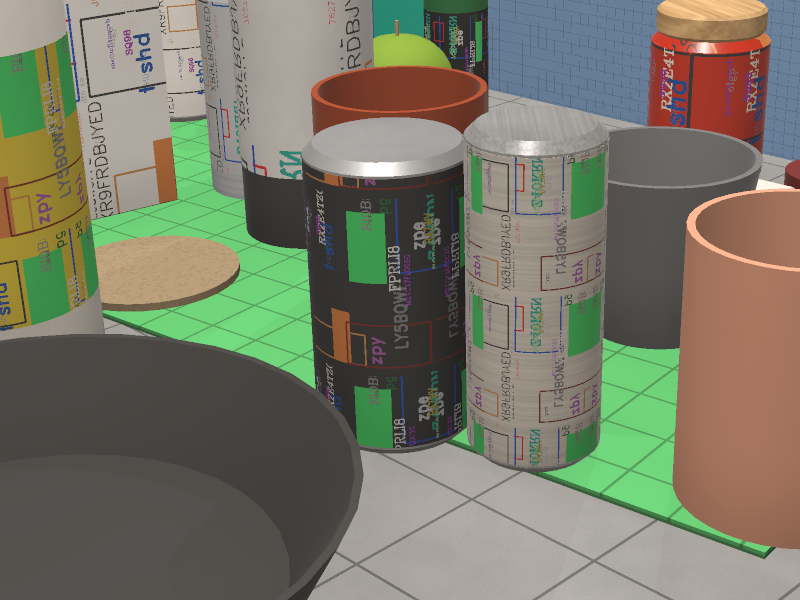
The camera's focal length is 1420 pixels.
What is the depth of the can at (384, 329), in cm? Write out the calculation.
Real size ≈ 13.3 cm
Opposite edges: (382, 118), (386, 453)
Size in the image = √((386 − 382)² + (453 − 118)²) = 335 px
Distance from the camera = focal length × real size ÷ size in the image = 1420 × 13.3 ÷ 335 = 56.4 cm
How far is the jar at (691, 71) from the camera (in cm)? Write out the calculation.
Real size ≈ 6.8 cm
Opposite edges: (650, 68), (767, 77)
Size in the image = √((767 − 650)² + (77 − 68)²) = 117 px
Distance from the camera = focal length × real size ÷ size in the image = 1420 × 6.8 ÷ 117 = 82.5 cm
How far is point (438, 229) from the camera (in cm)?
53.0
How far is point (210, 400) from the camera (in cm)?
55.9
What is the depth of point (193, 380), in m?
0.564
